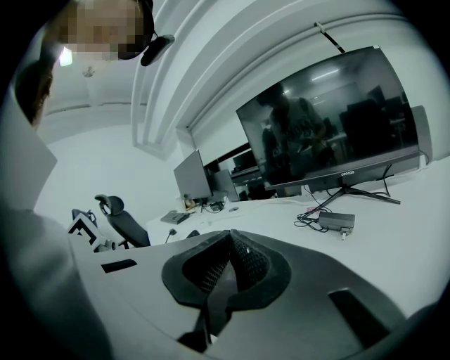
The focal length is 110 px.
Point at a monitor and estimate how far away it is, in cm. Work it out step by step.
Position in the image: (191, 178)
Opposite edges: (185, 160), (197, 198)
Apparent size = √((197 − 185)² + (198 − 160)²) = 40 px
Actual size ≈ 34.6 cm
Distance from the camera = focal length × actual size ÷ apparent size = 110 × 34.6 ÷ 40 = 95.2 cm
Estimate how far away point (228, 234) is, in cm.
9.5
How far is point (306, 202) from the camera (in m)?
0.372
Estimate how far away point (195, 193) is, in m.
0.894
